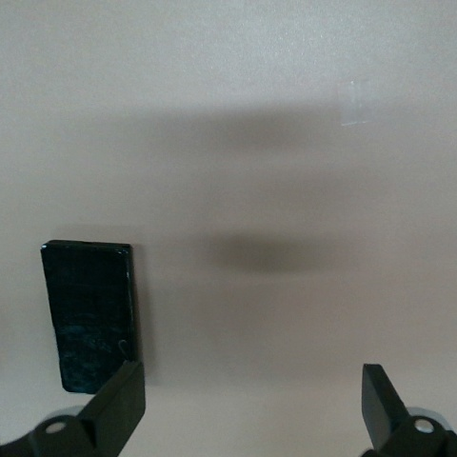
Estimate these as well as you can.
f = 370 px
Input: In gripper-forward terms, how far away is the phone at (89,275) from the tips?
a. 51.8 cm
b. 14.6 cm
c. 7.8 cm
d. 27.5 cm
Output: b
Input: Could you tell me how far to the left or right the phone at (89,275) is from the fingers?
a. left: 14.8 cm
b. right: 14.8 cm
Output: a
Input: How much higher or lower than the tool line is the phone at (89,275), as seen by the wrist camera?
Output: up: 1.3 cm
